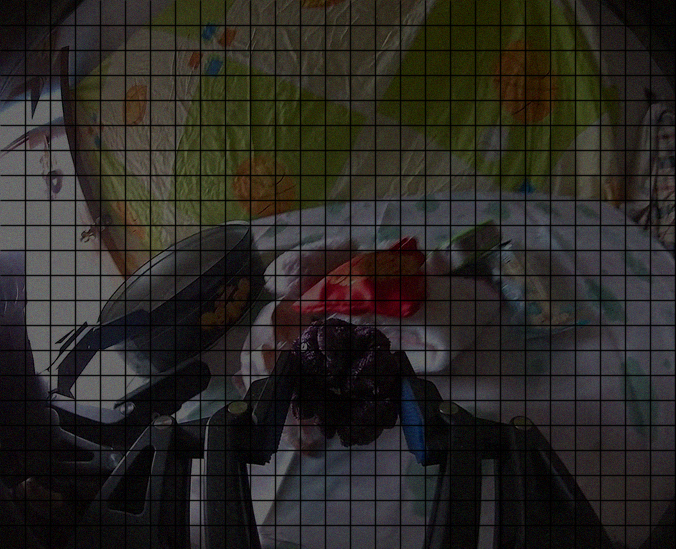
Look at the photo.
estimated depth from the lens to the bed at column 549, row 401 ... 11 cm.
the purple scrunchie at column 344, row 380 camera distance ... 10 cm.
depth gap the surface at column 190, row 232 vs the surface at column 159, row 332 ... 43 cm.
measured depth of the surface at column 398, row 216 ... 39 cm.
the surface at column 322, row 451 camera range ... 14 cm.
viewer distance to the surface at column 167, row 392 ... 9 cm.
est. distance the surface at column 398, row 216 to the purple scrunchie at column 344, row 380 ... 34 cm.
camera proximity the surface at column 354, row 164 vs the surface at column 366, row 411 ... The surface at column 366, row 411.
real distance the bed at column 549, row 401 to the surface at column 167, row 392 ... 21 cm.
